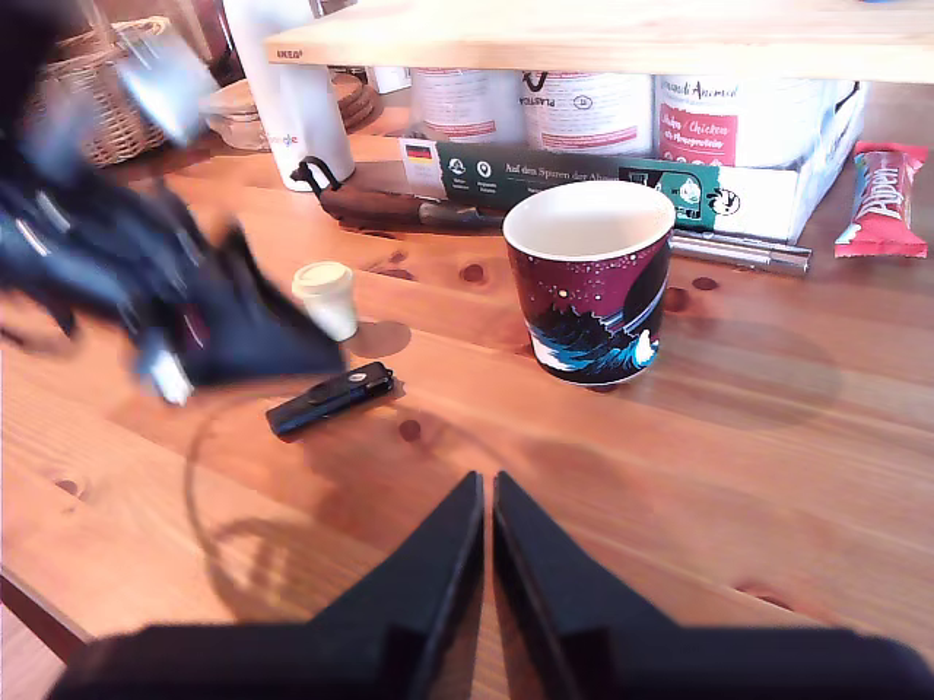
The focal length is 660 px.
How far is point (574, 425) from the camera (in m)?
0.334
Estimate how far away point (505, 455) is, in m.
0.325
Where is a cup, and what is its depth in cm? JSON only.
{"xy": [324, 299], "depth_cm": 40.3}
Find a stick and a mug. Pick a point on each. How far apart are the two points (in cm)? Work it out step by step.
Stick: at (332, 398), depth ≈ 36.4 cm
Mug: at (591, 282), depth ≈ 30.9 cm
Difference in the image plane ≈ 14.5 cm
Depth difference = 36.4 − 30.9 = 5.5 cm
Distance = √(difference in the image plane² + depth difference²) = √(14.5² + 5.5²) = 15.5 cm
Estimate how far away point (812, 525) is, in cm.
26.8
